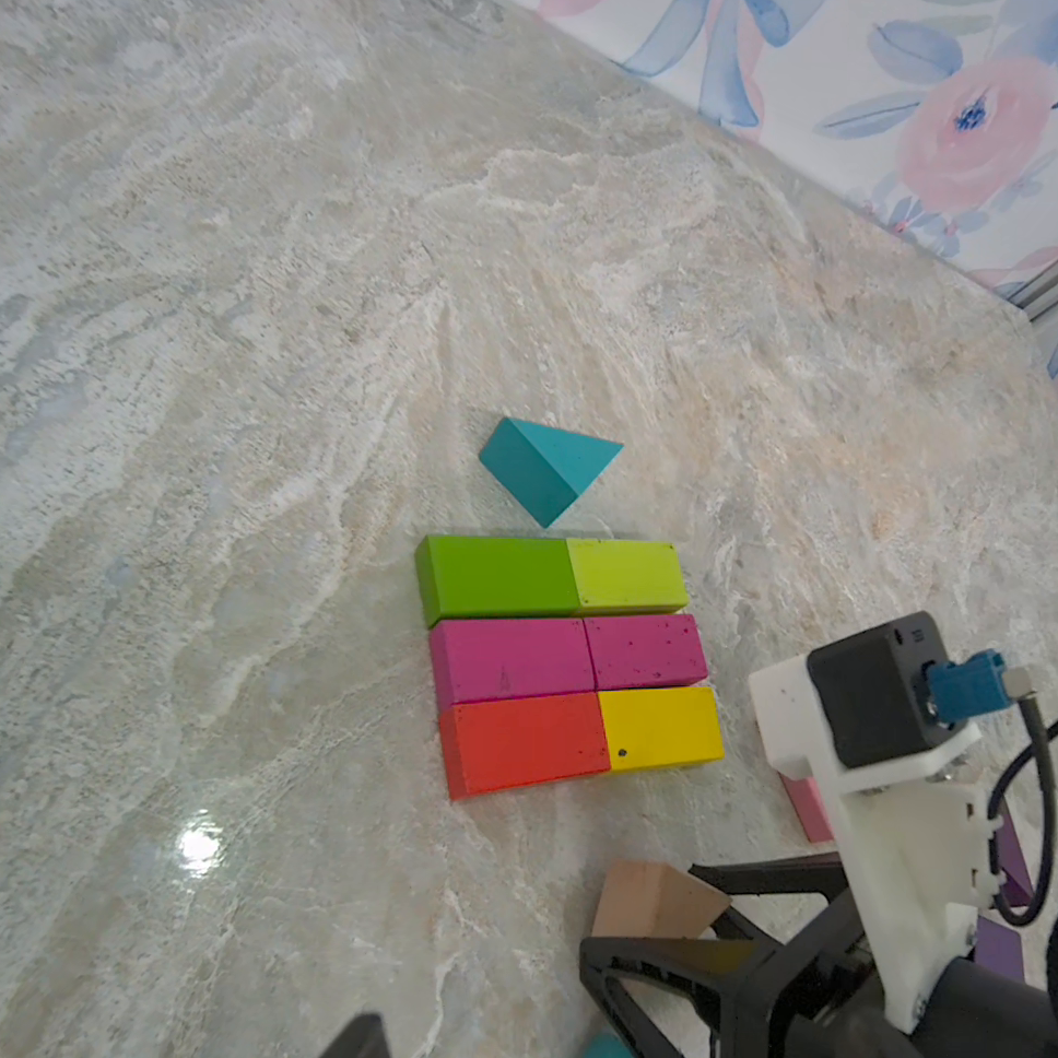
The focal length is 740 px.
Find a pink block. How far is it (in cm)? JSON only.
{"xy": [495, 656], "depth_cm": 26.8}
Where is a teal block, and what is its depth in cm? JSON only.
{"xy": [545, 465], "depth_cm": 29.6}
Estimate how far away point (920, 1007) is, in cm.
18.3
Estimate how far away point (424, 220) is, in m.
0.338
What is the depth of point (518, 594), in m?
0.282
